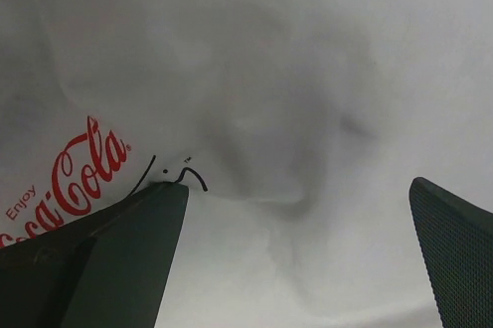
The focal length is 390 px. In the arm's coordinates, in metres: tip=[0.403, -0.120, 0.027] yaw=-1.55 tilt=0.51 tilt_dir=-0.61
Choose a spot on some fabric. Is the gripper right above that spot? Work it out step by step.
Fabric: pixel (316, 53)
Spot straight below the gripper: (285, 168)
Error right in the picture ~ 0.012 m
Error up in the picture ~ 0.047 m
Picture right, in the arm's axes = (cos(yaw), sin(yaw)) = (cos(-1.55), sin(-1.55)) = (0.021, -1.000)
Picture up, in the arm's axes = (-sin(yaw), cos(yaw)) = (1.000, 0.021)
Move = error right * picture right + error up * picture up = 0.012 * (0.021, -1.000) + 0.047 * (1.000, 0.021) = (0.047, -0.011) m
Goal = tip + move = (0.403, -0.120) + (0.047, -0.011) = (0.450, -0.131) m
Distance to move = sqrt(0.047**2 + (-0.011)**2) = 0.048 m
Lined up (within 0.02 m)? 0.048 >= 0.02, so no
